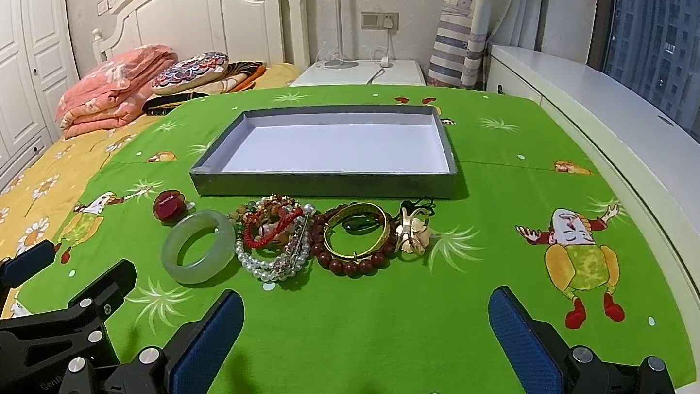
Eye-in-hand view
- If the goal is to get the white headboard at pixel [196, 8] farther from the photo's vertical midline, should I tap its right or left side?
- right
- If one arm comes in from the left edge of the photo and another from the right, which arm is nearer to the white headboard at pixel [196, 8], left or right?
- left
